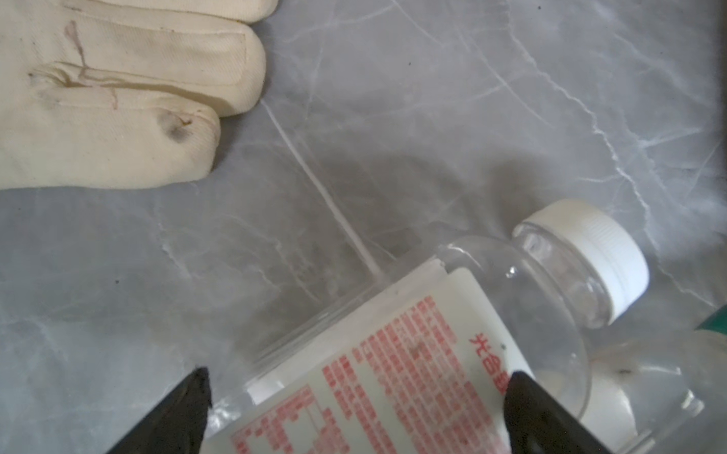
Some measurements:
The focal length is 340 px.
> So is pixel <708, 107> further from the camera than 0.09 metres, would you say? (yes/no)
Yes
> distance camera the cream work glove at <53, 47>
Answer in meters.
0.127
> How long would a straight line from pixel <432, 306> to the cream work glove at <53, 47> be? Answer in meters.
0.169
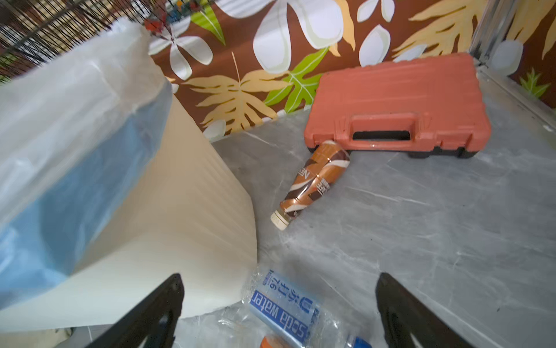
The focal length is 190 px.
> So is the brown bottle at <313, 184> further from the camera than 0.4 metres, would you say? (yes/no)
No
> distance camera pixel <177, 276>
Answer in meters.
0.092
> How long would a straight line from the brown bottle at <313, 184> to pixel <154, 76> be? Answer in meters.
0.239
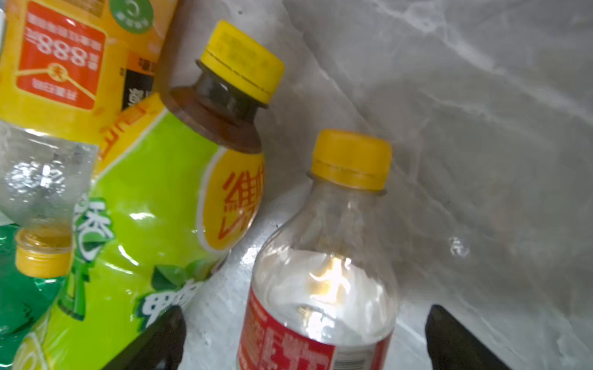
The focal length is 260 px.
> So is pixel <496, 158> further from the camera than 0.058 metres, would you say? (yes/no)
Yes
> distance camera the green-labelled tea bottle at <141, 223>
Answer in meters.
0.092
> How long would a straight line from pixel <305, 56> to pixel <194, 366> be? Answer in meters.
0.198
